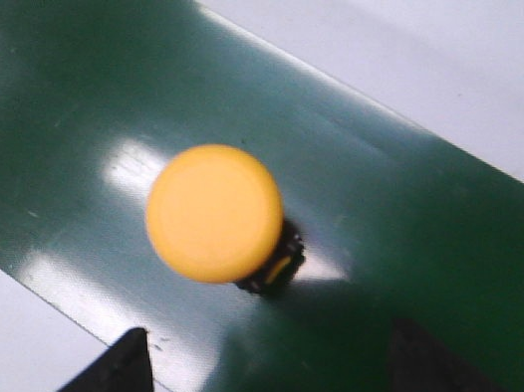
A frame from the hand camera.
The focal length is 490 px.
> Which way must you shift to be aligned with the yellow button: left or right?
left
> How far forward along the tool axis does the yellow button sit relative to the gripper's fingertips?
2.4 centimetres
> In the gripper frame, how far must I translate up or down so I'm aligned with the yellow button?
up 3.2 centimetres
